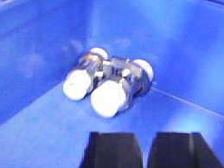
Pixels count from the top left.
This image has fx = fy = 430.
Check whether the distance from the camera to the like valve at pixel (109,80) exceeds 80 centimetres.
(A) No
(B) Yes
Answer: (A) No
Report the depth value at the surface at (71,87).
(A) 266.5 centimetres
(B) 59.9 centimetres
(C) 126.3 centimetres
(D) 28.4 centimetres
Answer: (B) 59.9 centimetres
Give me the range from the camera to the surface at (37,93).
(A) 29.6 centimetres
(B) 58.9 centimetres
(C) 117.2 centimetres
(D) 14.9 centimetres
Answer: (B) 58.9 centimetres
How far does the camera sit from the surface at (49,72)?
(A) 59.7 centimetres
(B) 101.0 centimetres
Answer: (A) 59.7 centimetres
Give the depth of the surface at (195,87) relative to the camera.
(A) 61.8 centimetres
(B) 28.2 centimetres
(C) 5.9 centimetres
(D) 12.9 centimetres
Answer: (A) 61.8 centimetres
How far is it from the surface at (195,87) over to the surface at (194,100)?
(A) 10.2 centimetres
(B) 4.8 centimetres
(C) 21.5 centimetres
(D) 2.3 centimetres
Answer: (D) 2.3 centimetres
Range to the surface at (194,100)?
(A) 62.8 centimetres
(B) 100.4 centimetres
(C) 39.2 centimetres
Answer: (A) 62.8 centimetres
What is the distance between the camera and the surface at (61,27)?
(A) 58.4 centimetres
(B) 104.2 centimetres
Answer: (A) 58.4 centimetres
